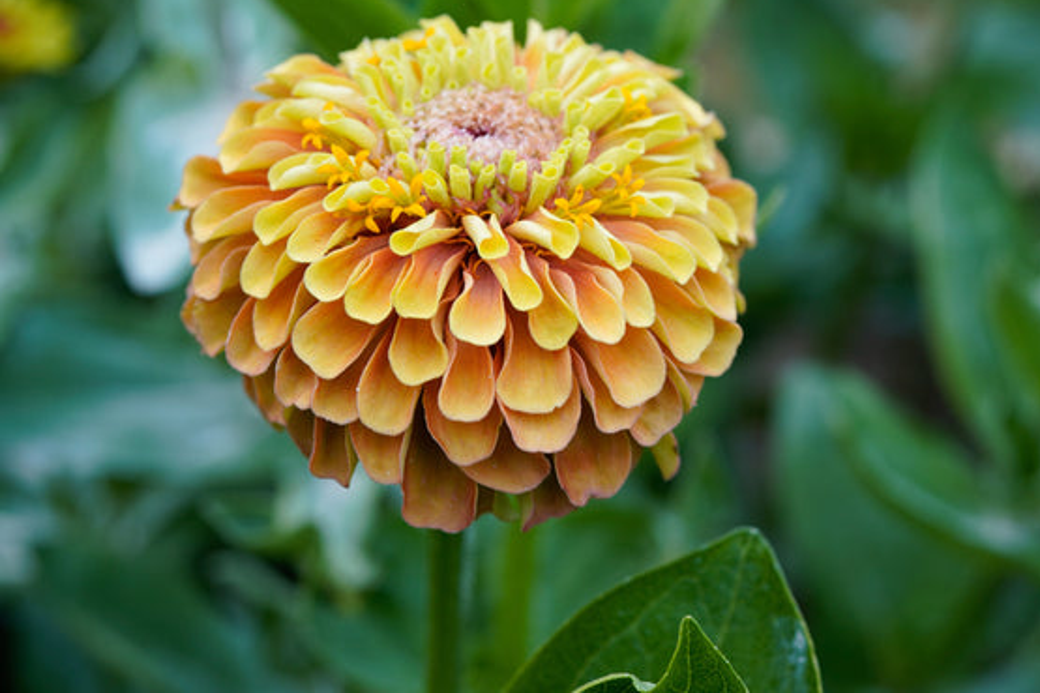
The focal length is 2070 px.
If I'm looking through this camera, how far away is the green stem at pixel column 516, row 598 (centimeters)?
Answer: 33 cm
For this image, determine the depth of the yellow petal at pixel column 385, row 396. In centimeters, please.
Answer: 24 cm
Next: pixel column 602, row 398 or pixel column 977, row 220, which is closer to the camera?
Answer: pixel column 602, row 398
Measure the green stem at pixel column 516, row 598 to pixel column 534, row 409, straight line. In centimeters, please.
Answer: 9 cm
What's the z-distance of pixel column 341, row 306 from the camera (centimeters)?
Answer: 25 cm
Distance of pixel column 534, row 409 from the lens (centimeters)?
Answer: 24 cm
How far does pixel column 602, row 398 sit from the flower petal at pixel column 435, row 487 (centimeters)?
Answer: 2 cm
